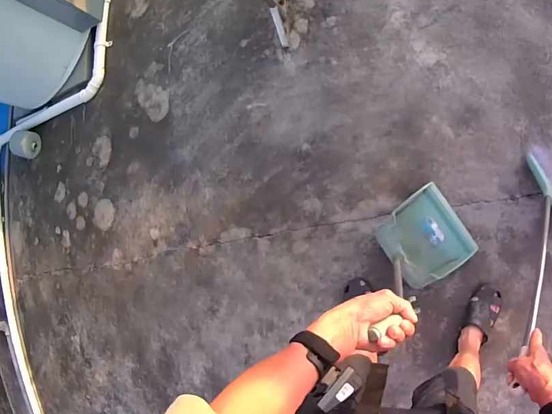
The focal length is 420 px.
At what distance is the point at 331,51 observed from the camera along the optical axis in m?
1.254

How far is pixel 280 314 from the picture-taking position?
128.8 cm

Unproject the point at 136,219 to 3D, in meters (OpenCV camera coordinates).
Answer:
(-0.521, 0.040, 1.493)

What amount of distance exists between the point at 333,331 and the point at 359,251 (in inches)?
30.00

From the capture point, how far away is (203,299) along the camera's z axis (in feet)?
4.556

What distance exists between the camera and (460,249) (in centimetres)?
109.1

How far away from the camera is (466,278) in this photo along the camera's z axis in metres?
1.093

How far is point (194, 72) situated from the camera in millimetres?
1433

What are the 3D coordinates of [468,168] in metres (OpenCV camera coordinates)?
(0.558, -0.118, 1.136)

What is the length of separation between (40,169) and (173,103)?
75.7cm

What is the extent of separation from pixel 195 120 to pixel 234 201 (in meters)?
0.319

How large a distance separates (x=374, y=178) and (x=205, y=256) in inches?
23.96

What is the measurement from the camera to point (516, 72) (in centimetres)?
105.9

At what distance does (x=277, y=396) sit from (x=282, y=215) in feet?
3.005

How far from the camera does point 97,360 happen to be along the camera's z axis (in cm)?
155.7

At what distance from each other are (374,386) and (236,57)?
1.138 meters

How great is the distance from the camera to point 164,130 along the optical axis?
4.768ft

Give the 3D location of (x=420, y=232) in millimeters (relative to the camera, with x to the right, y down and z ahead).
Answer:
(407, 72, 1140)
